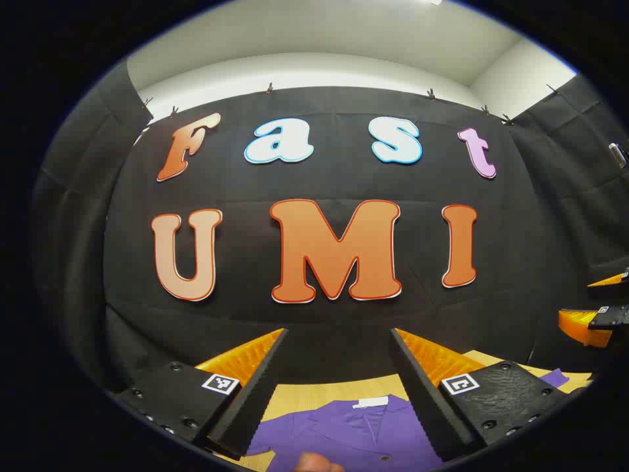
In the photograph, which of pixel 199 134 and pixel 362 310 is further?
pixel 199 134

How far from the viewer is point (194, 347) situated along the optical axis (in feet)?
1.894

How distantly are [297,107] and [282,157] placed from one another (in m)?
0.286

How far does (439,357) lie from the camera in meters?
0.082

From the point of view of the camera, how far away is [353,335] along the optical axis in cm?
55.2

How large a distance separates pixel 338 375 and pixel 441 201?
753 mm

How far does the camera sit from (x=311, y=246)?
564mm

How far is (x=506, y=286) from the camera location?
53.4 centimetres

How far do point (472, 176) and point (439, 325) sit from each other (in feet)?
2.039

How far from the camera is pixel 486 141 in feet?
2.019

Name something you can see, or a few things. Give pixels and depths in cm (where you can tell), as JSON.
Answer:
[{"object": "pale wooden table", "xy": [315, 396], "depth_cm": 49.0}, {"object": "purple button-front fabric garment", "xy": [354, 432]}, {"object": "small white tag", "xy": [369, 402]}]

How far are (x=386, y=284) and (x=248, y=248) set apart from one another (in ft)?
1.331

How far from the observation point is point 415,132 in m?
0.623

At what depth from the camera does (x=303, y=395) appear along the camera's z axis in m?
0.502

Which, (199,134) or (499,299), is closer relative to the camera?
(499,299)

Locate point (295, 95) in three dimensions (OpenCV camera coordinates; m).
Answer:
(-0.104, -0.660, 0.687)

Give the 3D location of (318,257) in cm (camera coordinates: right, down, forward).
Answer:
(0.9, 6.7, 56.1)
